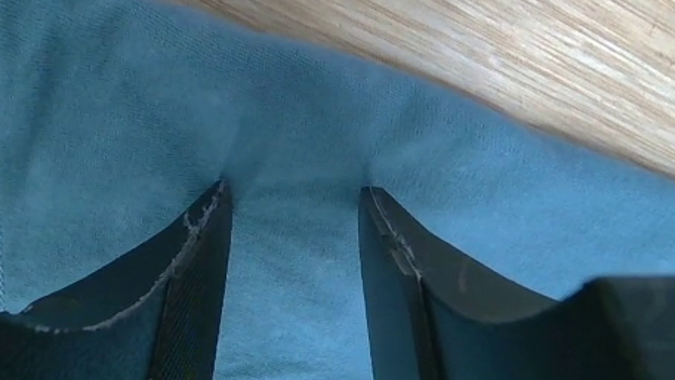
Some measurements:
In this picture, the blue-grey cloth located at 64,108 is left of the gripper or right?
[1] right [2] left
2
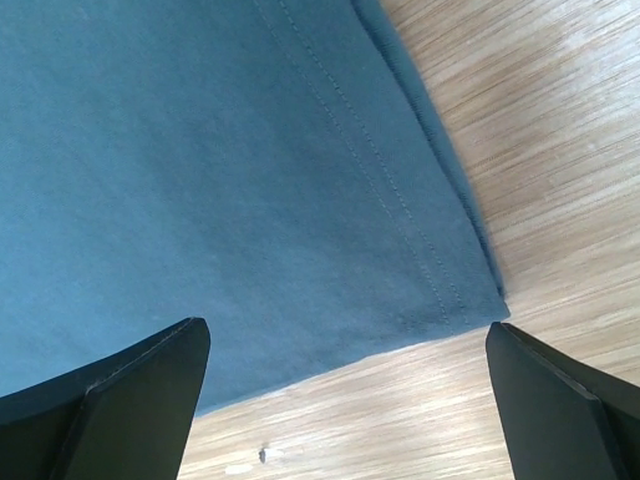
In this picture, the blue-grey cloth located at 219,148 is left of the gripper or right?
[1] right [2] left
2
